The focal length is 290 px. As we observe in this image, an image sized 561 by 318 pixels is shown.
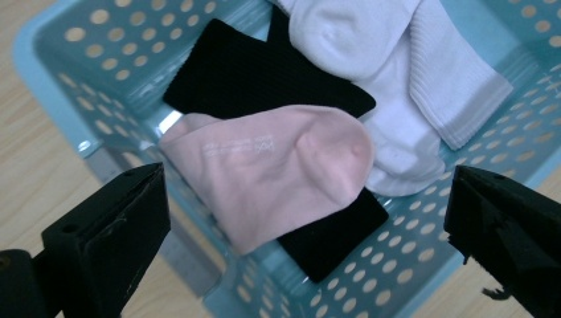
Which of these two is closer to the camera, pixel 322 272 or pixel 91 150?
pixel 91 150

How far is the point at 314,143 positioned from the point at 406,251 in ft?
0.267

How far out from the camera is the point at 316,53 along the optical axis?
196mm

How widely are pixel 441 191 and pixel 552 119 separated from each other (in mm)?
69

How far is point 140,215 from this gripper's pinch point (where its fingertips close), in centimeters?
6.0

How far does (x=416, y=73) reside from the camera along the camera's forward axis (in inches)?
8.17

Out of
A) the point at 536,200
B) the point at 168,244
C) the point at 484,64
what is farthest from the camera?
the point at 484,64

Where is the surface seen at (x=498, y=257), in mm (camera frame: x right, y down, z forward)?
(55, 25, 72)

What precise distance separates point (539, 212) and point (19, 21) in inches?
12.29

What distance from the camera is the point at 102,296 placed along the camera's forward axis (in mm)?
61

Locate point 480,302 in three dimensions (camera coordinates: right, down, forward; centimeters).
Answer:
(15.0, 10.7, 21.3)

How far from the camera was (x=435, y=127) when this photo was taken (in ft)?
0.690

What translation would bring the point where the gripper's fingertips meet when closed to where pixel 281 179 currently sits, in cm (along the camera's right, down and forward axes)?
(-0.9, 0.6, 7.2)

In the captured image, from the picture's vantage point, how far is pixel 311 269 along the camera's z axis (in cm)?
19.6

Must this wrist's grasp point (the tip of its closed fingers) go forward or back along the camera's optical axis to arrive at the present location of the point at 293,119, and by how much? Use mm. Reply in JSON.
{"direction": "forward", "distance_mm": 60}

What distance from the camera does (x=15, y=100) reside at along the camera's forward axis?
0.677 feet

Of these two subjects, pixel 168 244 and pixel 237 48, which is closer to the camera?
pixel 168 244

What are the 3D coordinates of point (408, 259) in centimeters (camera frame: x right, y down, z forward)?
(6.7, 5.2, 15.0)

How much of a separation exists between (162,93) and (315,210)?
0.138 meters

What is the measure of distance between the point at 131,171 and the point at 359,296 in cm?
13.1

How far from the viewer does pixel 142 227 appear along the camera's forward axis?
0.076 m

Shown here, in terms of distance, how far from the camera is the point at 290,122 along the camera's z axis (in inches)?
6.83

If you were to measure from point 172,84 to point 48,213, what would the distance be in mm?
126

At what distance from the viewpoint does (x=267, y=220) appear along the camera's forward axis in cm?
18.4

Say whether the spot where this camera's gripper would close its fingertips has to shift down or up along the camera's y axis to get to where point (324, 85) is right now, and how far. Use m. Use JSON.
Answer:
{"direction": "up", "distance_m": 0.058}

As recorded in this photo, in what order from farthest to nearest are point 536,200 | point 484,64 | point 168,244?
point 484,64, point 168,244, point 536,200
